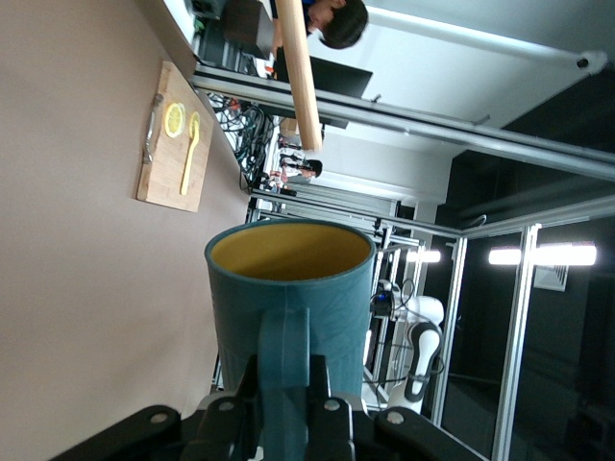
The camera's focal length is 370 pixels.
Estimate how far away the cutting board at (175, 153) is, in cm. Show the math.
Physical span ~ 24.0 cm
Edges: (165, 206), (190, 85)
Span in the image = sqrt((190 - 165)**2 + (206 - 85)**2) = 124 px
Distance = focal length * physical span / span in the image = 370 * 24.0 / 124 = 71.6 cm
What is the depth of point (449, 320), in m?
1.750
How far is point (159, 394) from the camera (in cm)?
95.3
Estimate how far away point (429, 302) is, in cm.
131.2
